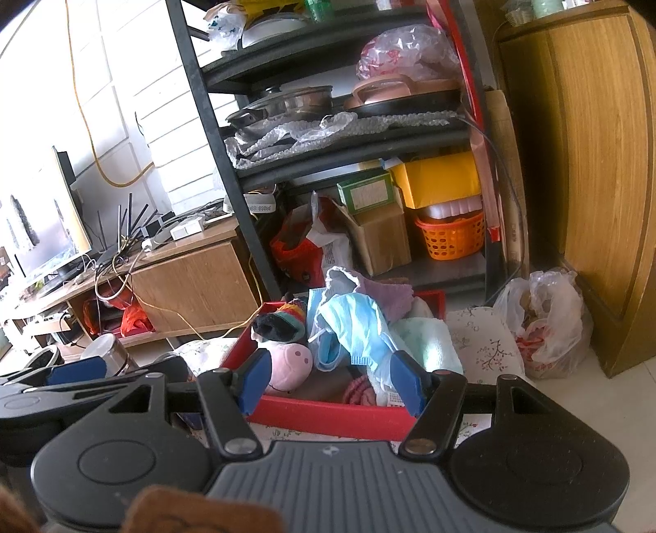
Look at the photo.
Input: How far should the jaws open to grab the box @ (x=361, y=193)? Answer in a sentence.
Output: A grasp on the box @ (x=361, y=193) requires a jaw opening of about 0.101 m.
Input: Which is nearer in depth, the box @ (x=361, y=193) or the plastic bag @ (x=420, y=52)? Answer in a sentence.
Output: The box @ (x=361, y=193) and the plastic bag @ (x=420, y=52) differ in depth, and the closer of them is the plastic bag.
